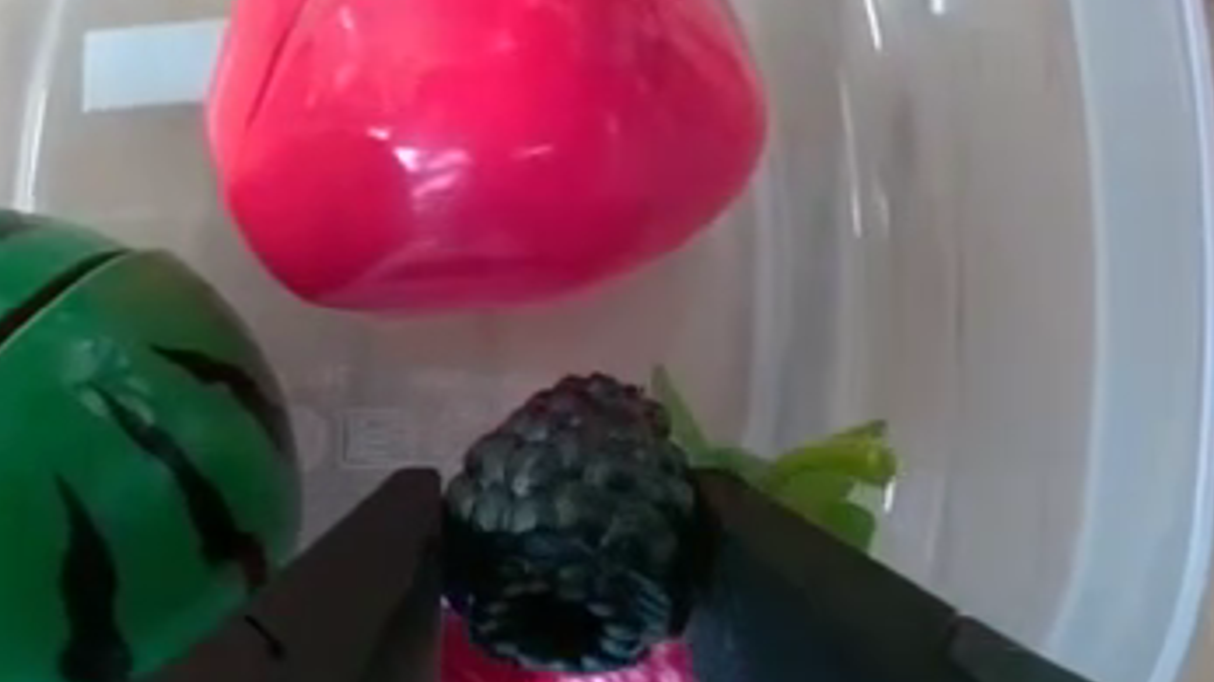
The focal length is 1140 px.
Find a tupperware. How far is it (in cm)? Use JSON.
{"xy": [1100, 218], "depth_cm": 15.3}
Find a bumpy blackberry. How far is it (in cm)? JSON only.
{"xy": [568, 522], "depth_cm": 9.3}
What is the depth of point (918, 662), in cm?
6.8
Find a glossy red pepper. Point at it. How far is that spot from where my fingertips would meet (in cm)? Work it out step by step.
Where the fingertips would meet: pixel (583, 529), depth ≈ 11.0 cm
Glossy red pepper: pixel (470, 43), depth ≈ 10.1 cm
Forward = object depth − fingertip depth = 10.1 − 11.0 = -0.9 cm
Right of the fingertips ≈ -1.1 cm
Down from the fingertips ≈ -4.5 cm
Straight-line distance = √(forward² + right² + down²) = √((-0.9)² + (-1.1)² + (-4.5)²) = 4.7 cm
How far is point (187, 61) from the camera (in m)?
0.164
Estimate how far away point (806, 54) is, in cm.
15.9
